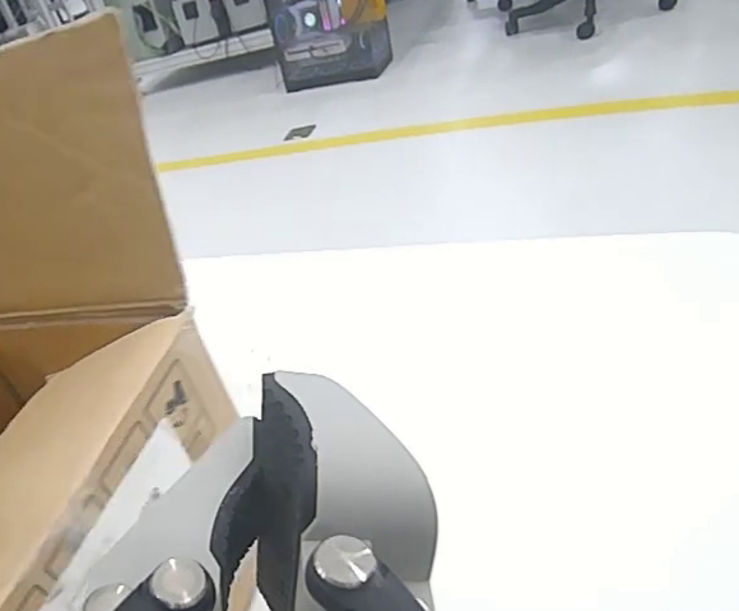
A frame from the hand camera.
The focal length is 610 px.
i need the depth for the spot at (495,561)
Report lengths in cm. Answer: 32.3
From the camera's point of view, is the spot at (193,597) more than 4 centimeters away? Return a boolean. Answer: true
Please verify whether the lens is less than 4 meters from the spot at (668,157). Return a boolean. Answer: true
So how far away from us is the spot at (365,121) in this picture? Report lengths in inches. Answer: 102.4
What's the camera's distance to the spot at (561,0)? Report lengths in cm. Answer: 291.3
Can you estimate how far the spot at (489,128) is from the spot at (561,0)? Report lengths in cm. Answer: 99.1
